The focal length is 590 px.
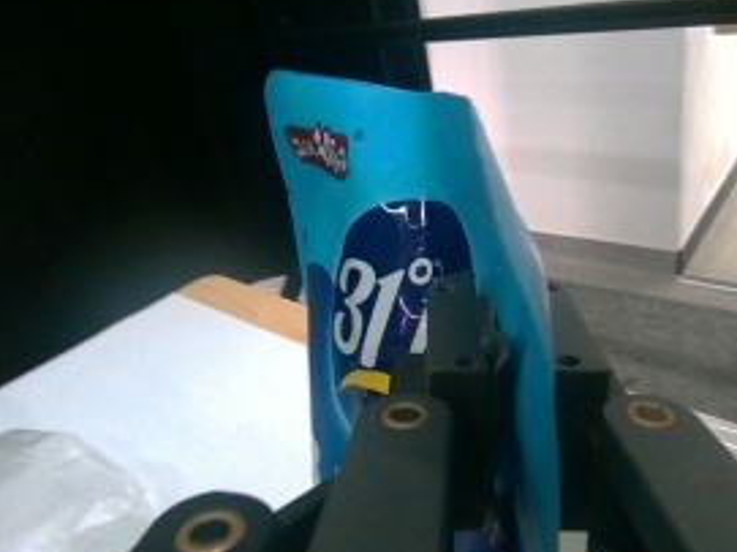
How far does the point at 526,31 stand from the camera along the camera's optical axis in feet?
3.199

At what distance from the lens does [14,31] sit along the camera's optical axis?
46.36 inches

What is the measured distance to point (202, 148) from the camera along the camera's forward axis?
1497mm

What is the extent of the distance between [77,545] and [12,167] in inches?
41.89

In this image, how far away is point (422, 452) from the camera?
0.211 feet

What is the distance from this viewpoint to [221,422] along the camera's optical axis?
18.10 inches

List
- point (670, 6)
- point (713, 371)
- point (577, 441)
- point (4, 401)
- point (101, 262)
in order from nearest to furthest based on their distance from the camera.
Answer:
point (577, 441) < point (4, 401) < point (670, 6) < point (713, 371) < point (101, 262)

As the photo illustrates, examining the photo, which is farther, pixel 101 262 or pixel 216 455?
pixel 101 262

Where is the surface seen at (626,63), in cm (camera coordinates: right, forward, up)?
(64.0, 140.3, 52.7)

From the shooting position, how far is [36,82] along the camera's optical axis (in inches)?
48.19

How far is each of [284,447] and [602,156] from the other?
1.419 meters

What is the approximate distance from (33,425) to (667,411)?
55.2 cm

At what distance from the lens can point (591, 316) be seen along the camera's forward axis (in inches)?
59.01

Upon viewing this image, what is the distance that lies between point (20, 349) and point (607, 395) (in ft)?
4.765

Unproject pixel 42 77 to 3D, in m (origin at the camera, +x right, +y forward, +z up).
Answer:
(-0.622, 1.228, 0.382)

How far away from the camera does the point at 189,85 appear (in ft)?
4.734

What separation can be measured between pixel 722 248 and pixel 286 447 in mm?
1648

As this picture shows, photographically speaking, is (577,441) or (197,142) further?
(197,142)

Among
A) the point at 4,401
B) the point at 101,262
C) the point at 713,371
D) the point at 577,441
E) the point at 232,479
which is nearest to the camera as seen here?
the point at 577,441

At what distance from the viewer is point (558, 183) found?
1697 millimetres

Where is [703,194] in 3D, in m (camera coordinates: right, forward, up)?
(0.989, 1.642, 0.243)

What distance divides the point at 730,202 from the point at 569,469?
7.066ft

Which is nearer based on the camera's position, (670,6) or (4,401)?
(4,401)
